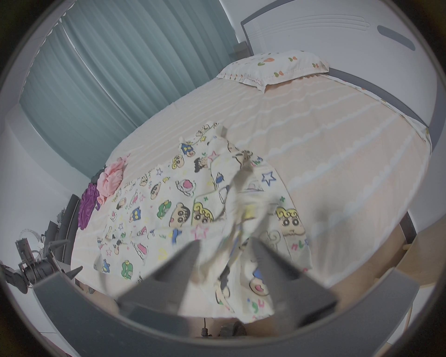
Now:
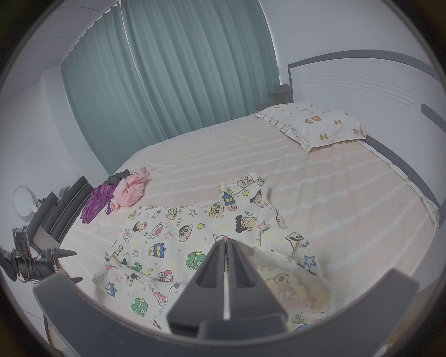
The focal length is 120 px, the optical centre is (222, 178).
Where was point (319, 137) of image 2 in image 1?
[273, 75]
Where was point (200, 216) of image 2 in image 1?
[165, 171]
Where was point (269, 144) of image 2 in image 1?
[228, 96]
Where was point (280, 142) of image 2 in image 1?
[238, 91]
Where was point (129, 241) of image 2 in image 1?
[115, 219]
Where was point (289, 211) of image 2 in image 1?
[244, 140]
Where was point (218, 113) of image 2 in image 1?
[182, 88]
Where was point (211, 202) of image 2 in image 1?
[173, 157]
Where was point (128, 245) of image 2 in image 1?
[115, 223]
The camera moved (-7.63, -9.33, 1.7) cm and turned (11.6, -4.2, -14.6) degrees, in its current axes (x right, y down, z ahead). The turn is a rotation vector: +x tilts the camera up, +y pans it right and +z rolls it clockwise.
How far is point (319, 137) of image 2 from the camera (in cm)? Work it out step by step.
In image 1: (273, 75)
Lens distortion: too large to triangulate
Depth by eye ≈ 39.0 cm
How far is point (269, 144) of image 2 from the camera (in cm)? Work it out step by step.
In image 1: (228, 96)
Lens distortion: too large to triangulate
Depth by eye ≈ 53.3 cm
